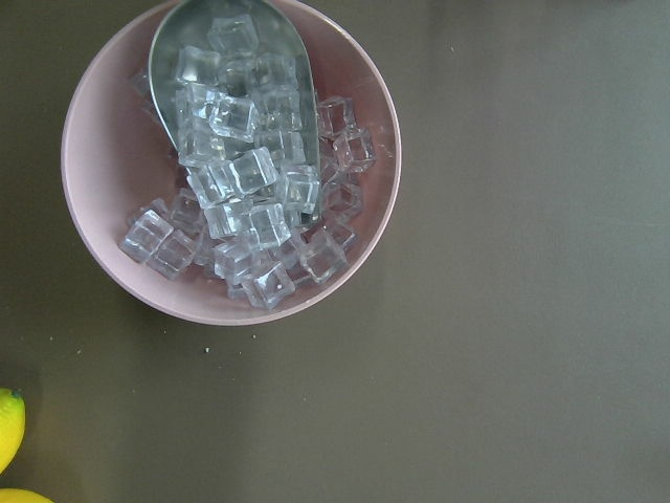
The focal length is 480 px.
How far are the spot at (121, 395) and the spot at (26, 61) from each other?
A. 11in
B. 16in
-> A.
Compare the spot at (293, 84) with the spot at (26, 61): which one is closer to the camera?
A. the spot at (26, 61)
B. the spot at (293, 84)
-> B.
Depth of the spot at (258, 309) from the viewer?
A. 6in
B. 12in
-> B.
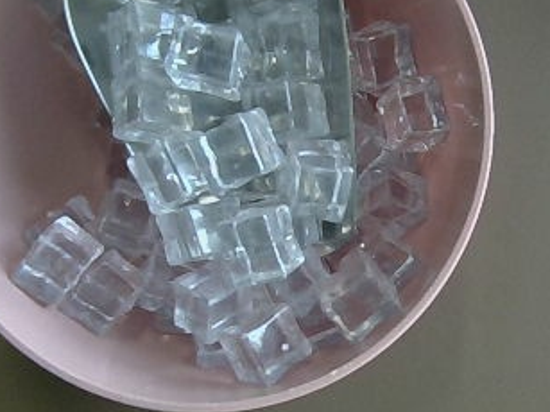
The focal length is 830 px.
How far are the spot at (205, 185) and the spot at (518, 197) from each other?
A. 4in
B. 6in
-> B.
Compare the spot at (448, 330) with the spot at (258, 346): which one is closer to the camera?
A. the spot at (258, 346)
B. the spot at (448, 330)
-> A.
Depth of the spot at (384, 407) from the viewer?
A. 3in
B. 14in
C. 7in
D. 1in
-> B.
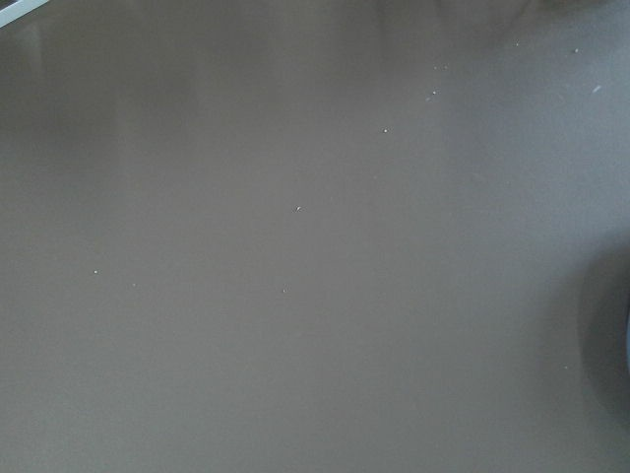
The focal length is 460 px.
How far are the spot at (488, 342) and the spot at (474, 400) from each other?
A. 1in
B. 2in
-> B.
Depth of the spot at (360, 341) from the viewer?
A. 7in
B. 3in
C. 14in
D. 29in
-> C.
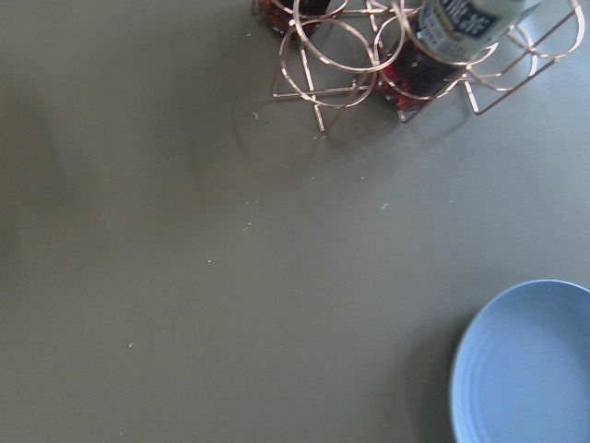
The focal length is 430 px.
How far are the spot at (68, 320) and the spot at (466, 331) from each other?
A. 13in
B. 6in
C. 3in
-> A.
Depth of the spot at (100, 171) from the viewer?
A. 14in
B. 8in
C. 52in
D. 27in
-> A.
